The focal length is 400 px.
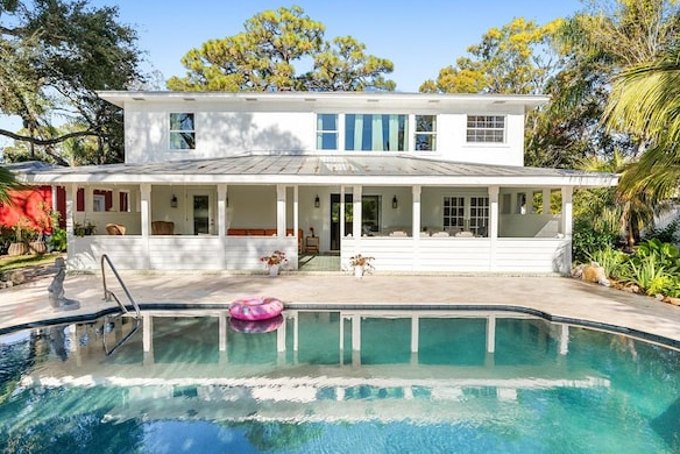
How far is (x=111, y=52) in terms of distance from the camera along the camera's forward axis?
19.8m

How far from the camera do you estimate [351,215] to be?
16208 mm

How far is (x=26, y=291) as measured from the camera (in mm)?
9293

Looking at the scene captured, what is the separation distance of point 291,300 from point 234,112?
8879 millimetres

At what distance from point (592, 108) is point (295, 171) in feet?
62.8

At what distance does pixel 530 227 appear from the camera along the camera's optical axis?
573 inches

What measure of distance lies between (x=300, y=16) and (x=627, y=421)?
29.7 m

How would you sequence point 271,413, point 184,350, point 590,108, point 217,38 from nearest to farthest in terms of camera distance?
point 271,413
point 184,350
point 590,108
point 217,38

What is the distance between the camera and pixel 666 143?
18.8ft

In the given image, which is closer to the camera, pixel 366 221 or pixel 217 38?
pixel 366 221

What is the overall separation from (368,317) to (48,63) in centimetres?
2002

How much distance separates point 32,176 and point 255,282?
6653mm

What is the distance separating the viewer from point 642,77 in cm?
575

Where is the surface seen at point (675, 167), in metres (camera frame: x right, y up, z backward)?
(5.13, 0.92, -6.26)

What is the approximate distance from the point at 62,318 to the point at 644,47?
22.7 m

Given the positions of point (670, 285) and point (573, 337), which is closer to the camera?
point (573, 337)

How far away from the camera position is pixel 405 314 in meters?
8.34

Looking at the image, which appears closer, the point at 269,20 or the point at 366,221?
the point at 366,221

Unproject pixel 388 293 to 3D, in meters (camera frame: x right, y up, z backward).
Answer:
(1.13, -1.58, -9.45)

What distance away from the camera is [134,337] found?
23.2 feet

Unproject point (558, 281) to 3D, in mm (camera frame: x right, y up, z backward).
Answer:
(6153, -1526, -11453)

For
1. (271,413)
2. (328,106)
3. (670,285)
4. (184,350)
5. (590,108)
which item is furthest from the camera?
(590,108)

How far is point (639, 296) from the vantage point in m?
9.82
